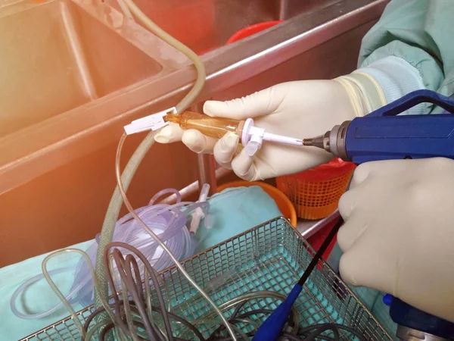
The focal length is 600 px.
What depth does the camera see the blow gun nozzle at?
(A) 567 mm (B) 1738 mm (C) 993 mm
A
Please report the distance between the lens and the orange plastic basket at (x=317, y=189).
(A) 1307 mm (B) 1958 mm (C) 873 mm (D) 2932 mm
C
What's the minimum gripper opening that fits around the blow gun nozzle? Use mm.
11 mm
